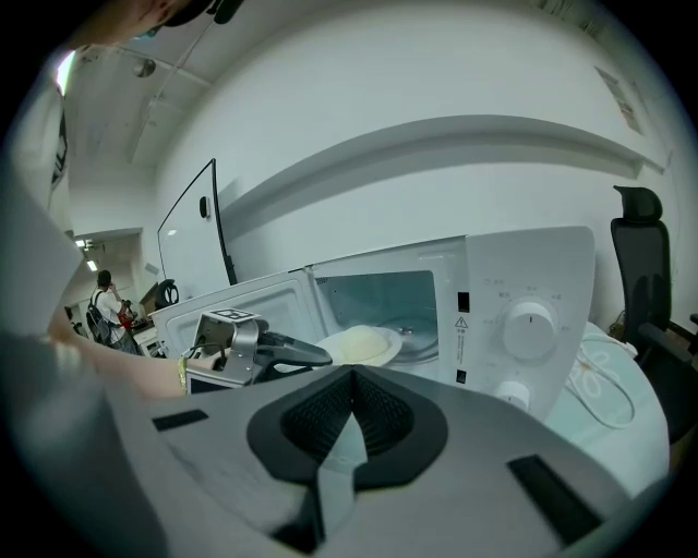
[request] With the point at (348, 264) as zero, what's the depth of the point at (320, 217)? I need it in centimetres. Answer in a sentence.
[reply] Along the optical axis, the point at (320, 217) is offset behind the point at (348, 264) by 52.5 cm.
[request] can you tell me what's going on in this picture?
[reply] a gripper is holding a plate at the open door of a white microwave in a white-walled room, with another gripper's jaws in the foreground and a person standing in the background.
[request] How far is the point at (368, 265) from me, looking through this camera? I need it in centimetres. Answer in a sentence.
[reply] Relative to the camera, the point at (368, 265) sits at a depth of 24.4 cm.
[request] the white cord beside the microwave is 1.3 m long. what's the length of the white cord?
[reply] 1.3 m
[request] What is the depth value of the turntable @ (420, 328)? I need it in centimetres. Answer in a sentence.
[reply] Looking through the camera, the turntable @ (420, 328) is about 37.7 cm away.
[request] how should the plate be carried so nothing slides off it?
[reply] keep it level and move slowly
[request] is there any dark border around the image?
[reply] yes, black fisheye corners
